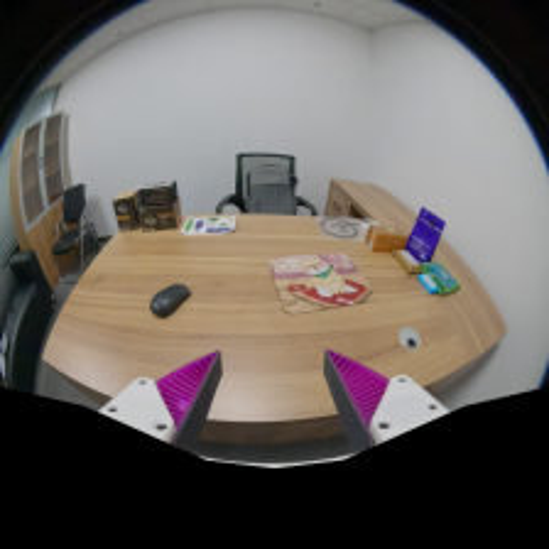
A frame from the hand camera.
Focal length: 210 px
Please compare the purple box @ (427, 234) and the black mouse @ (167, 300) and say which is nearer to the camera.
=> The black mouse
Depth of the spot at pixel (378, 160) minus depth of the wooden table @ (246, 332)? Use millimetres.
=> 1110 mm
How far would I have to move to get from the purple box @ (427, 234) to the wooden table @ (246, 332) in a straight line? Use millimetres.
=> 706 mm
How far away does the spot at pixel (234, 346) sit from the point where this was shot? Use millimetres.
=> 394 mm
Which one's nearer, the spot at pixel (180, 131) or the spot at pixel (172, 393)?
=> The spot at pixel (172, 393)
Give the depth of the black office chair @ (263, 185) relative to the camera. Use millimetres.
=> 1311 mm
Is the spot at pixel (180, 332) nearer than 300 mm to the camera or not? Yes or no?
=> No
Under 600 mm from the camera, the spot at pixel (285, 155)? Yes or no?
=> No
